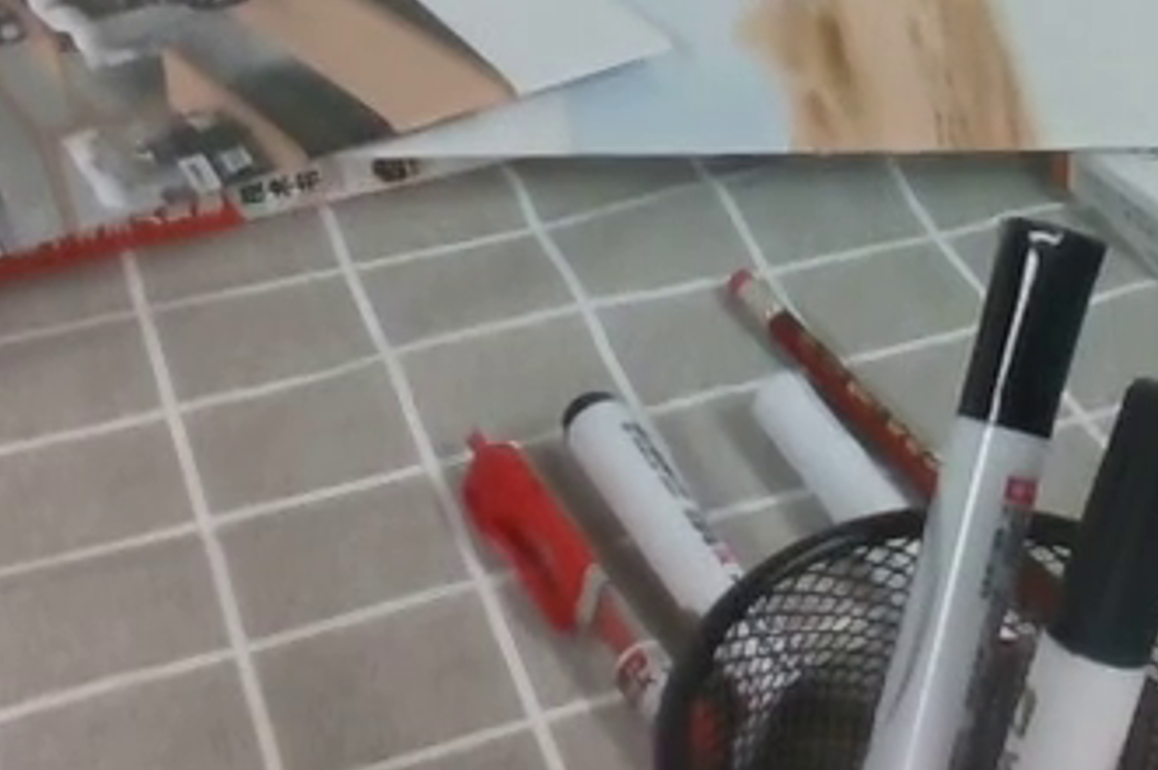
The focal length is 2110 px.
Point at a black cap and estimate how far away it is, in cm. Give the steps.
Location: (1047, 267)
Endpoints: (1001, 426), (1057, 224)
Span in the image = sqrt((1057 - 1001)^2 + (426 - 224)^2) = 210 px
Physical span ≈ 3.1 cm
Depth = focal length * physical span / span in the image = 2110 * 3.1 / 210 = 31.1 cm
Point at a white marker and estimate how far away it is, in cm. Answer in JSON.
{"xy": [799, 425], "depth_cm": 47.4}
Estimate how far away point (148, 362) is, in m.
0.494
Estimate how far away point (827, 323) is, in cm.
52.2
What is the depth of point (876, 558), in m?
0.321
